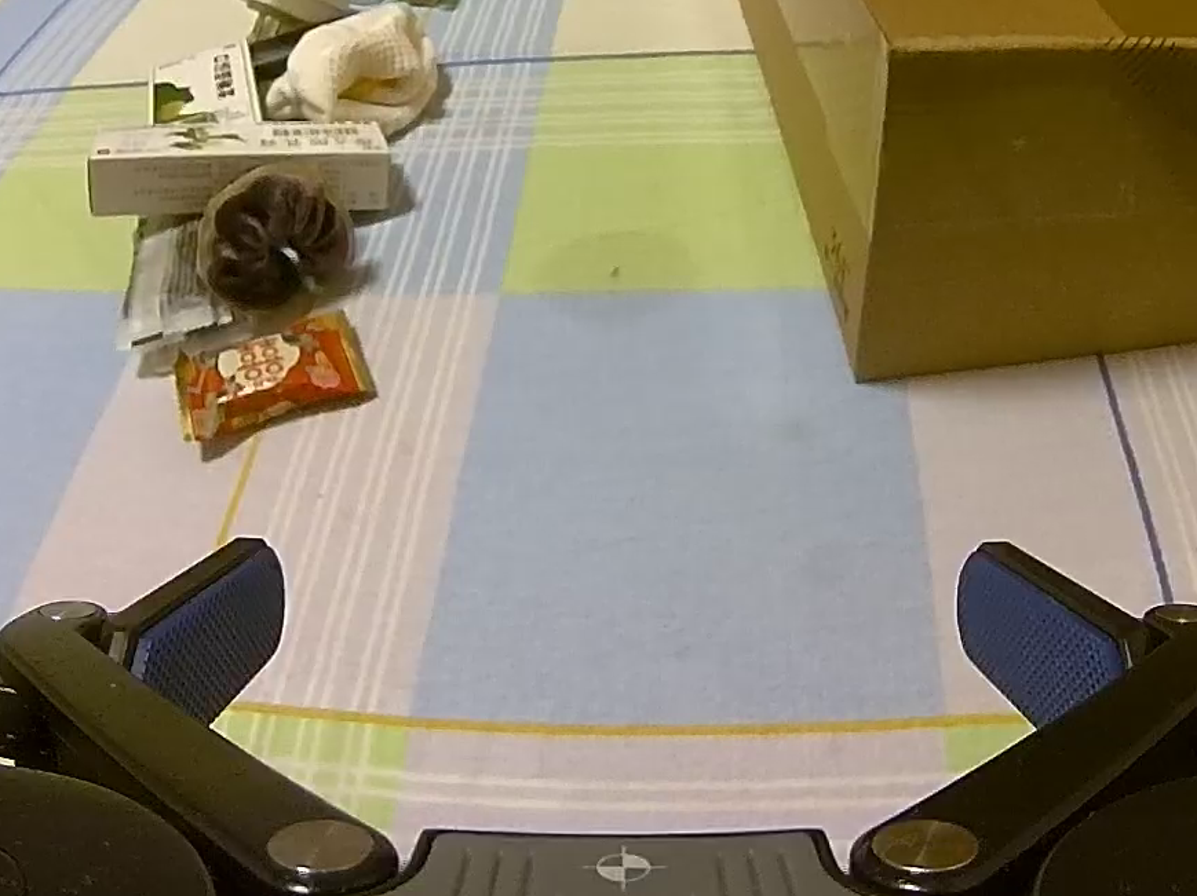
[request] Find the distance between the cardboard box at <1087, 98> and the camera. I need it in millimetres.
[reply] Roughly 266 mm
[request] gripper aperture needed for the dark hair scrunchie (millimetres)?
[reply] Roughly 56 mm
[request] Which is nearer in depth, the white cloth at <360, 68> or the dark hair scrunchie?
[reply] The dark hair scrunchie
